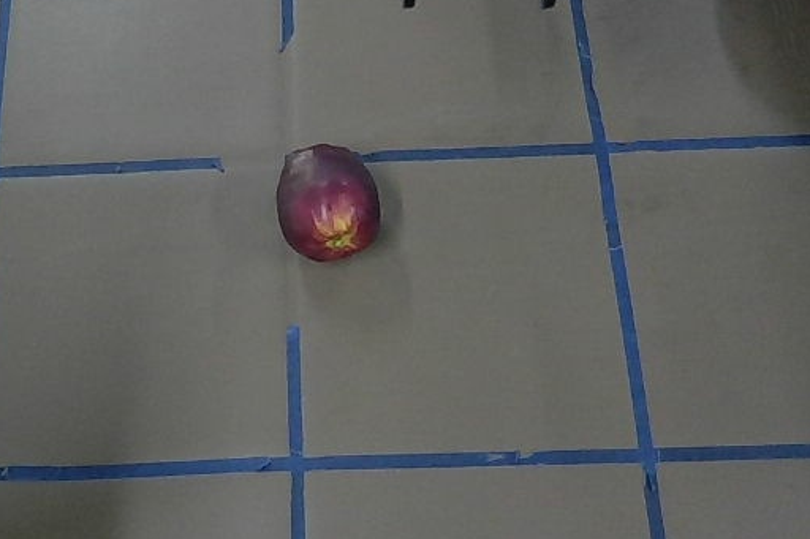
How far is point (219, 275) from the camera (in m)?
0.85
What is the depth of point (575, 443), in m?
0.78
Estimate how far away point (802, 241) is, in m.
0.83
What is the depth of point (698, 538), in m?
0.75
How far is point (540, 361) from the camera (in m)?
0.80
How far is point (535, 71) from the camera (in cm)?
90.6
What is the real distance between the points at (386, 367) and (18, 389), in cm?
27.4
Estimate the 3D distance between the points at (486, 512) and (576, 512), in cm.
6.2
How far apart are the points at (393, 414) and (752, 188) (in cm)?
33.4
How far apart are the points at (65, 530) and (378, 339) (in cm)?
26.3
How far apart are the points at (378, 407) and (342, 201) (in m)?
0.15
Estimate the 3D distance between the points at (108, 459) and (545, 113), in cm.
43.4
